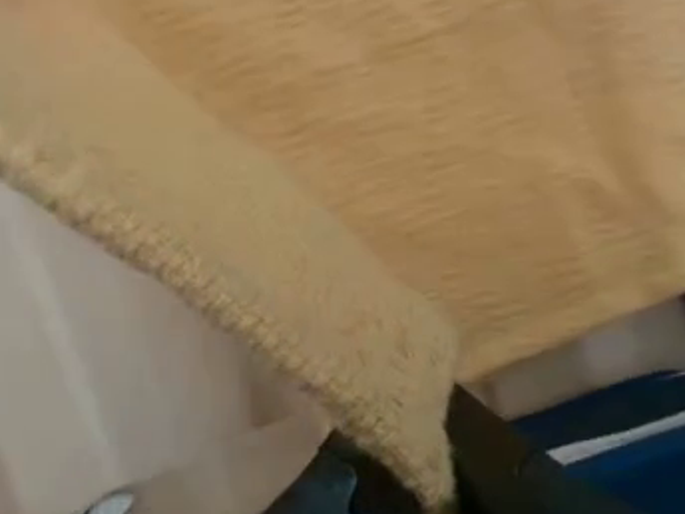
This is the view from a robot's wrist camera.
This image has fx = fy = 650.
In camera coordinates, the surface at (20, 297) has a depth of 0.28 m.
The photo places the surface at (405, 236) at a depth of 0.28 m.
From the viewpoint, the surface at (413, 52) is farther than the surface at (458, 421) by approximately 0.20 m.
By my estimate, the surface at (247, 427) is 0.28 m from the camera.
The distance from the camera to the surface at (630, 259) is 0.29 m.
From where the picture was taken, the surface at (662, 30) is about 0.28 m away.
